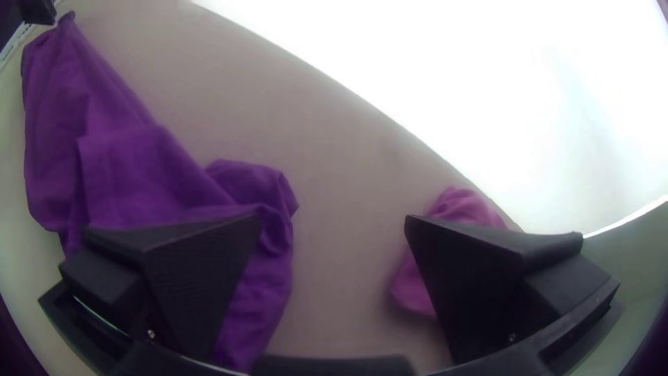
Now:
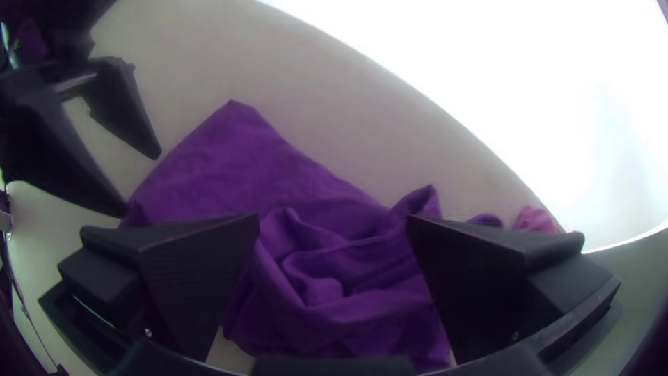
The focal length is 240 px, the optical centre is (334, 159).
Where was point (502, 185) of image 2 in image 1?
[410, 162]
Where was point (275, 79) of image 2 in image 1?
[161, 57]
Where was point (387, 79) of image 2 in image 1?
[269, 49]
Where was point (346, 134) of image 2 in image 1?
[209, 102]
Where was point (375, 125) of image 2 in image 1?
[242, 93]
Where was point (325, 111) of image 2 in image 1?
[195, 82]
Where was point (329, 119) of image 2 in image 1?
[196, 89]
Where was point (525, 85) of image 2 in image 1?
[457, 61]
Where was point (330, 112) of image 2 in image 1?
[199, 83]
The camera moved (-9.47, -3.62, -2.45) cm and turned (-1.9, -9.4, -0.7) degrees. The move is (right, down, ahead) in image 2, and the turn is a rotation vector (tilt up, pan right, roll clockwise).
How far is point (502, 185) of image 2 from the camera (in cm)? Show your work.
Match in image 1: (410, 162)
Lens distortion: too large to triangulate
Depth by eye ≈ 24.7 cm
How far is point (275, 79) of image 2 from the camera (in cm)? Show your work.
Match in image 1: (161, 57)
Lens distortion: too large to triangulate
Depth by eye ≈ 24.9 cm
